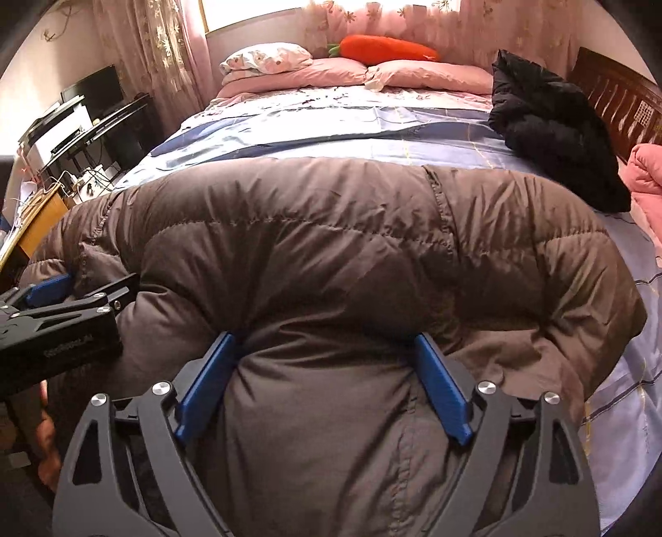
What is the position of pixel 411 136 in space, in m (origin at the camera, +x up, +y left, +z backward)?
(0.262, -0.163, -0.433)

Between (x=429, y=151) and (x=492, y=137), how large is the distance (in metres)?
0.228

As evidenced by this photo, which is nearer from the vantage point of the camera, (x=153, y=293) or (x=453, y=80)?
(x=153, y=293)

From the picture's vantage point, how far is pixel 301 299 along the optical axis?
127 mm

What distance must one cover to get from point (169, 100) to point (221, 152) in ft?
4.083

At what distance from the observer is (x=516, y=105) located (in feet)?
1.028

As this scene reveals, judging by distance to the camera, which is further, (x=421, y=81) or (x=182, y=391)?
(x=421, y=81)

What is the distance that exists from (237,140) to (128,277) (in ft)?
1.552

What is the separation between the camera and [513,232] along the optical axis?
124mm

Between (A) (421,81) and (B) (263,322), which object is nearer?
(B) (263,322)

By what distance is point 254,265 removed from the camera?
0.131m

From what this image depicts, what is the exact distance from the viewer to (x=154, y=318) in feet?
0.366

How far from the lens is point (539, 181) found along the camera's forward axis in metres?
0.142

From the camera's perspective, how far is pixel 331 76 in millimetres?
809

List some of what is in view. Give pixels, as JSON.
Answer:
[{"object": "wooden headboard", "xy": [621, 103]}, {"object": "black jacket", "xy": [550, 132]}, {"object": "orange carrot plush", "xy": [385, 48]}]

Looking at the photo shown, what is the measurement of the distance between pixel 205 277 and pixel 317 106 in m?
0.648

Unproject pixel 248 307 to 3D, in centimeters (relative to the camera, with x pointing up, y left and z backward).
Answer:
(-2.1, 4.4, -13.3)

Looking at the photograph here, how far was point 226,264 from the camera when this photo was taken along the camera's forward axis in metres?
0.131
